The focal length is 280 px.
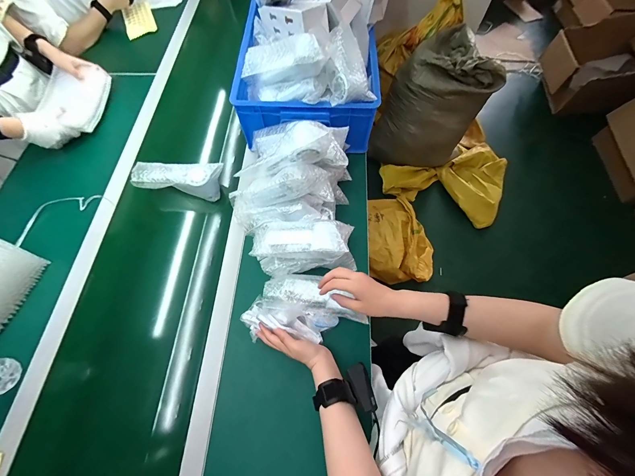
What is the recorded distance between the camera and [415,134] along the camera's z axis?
143.0 cm

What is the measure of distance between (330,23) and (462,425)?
79.9cm

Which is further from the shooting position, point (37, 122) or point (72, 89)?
point (72, 89)

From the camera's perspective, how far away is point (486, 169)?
1.564m

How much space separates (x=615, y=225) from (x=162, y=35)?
2.299 meters

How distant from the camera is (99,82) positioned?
2.719 feet

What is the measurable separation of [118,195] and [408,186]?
1.320 meters

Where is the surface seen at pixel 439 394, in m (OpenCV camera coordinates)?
(0.174, 0.225, 0.393)

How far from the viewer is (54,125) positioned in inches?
28.47

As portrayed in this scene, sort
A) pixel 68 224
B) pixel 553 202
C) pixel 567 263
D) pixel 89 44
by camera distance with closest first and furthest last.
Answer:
1. pixel 68 224
2. pixel 89 44
3. pixel 567 263
4. pixel 553 202

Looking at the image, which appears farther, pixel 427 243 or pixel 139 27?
pixel 427 243

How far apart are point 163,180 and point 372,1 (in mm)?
666

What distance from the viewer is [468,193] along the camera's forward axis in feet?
4.876

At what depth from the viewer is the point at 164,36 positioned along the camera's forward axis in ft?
3.326

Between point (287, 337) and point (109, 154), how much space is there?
0.736m

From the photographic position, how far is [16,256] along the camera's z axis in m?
0.580

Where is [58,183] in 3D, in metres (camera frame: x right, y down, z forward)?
(-0.694, -0.147, 0.737)

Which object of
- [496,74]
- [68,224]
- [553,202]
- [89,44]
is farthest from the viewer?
[553,202]

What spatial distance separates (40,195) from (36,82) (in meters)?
0.349

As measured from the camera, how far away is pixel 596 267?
140.3 cm

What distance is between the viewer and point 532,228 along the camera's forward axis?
1578mm

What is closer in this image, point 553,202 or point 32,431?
point 32,431

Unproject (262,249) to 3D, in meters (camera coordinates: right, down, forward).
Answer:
(-0.114, 0.024, 0.572)
